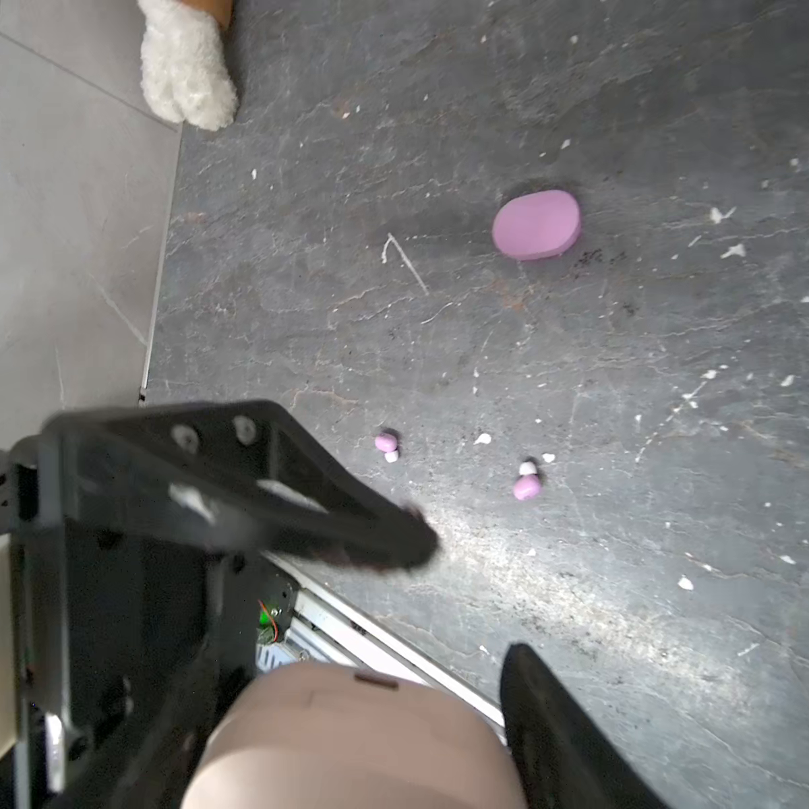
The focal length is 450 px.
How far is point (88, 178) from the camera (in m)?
0.586
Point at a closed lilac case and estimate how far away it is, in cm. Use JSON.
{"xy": [538, 224], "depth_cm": 32.6}
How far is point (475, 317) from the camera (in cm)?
37.6
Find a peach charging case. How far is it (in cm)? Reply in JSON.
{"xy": [349, 742], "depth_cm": 7.2}
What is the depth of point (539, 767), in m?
0.075
